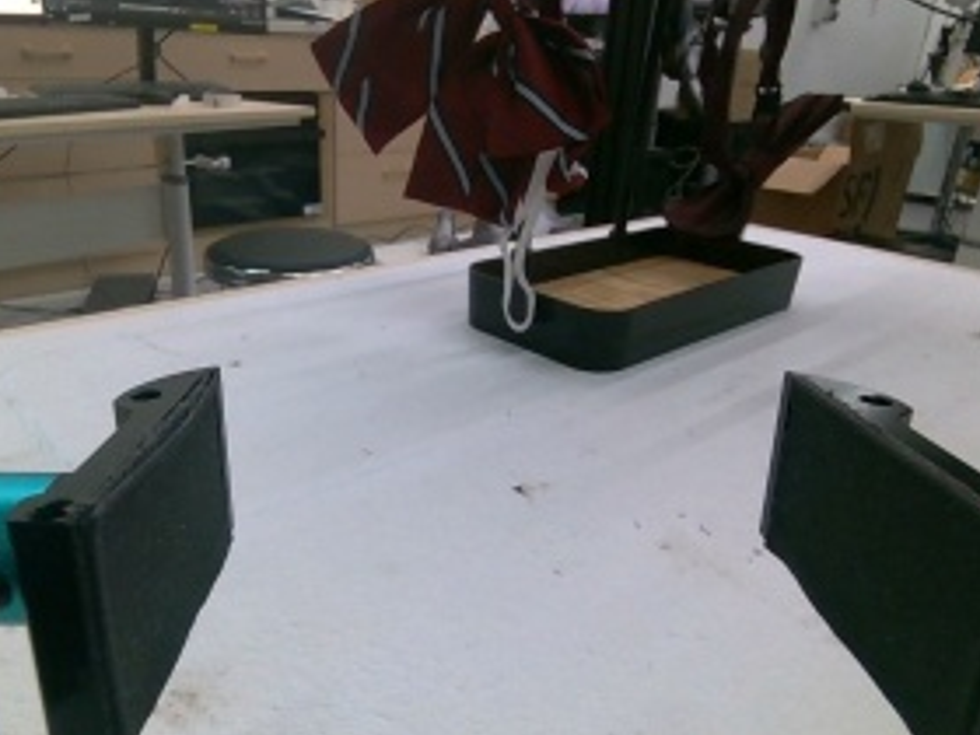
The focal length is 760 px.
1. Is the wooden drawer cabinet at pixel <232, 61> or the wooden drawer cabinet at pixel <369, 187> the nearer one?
the wooden drawer cabinet at pixel <232, 61>
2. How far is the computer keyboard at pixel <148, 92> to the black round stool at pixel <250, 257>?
62.0cm
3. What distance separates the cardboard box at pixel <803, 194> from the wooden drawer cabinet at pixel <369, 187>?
168.1cm
